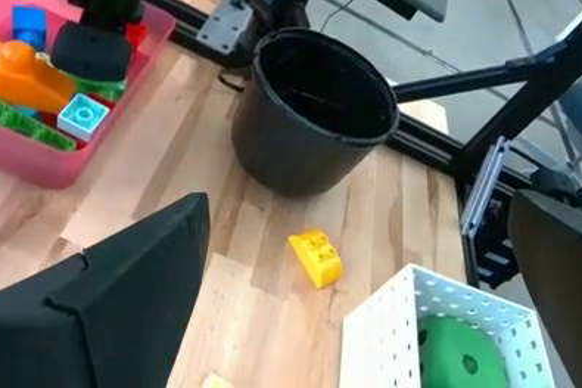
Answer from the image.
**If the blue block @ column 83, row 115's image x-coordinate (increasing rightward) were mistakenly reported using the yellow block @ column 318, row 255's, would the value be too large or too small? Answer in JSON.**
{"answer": "too large"}

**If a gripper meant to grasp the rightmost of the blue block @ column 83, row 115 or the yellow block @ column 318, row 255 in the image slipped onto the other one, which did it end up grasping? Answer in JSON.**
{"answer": "the blue block"}

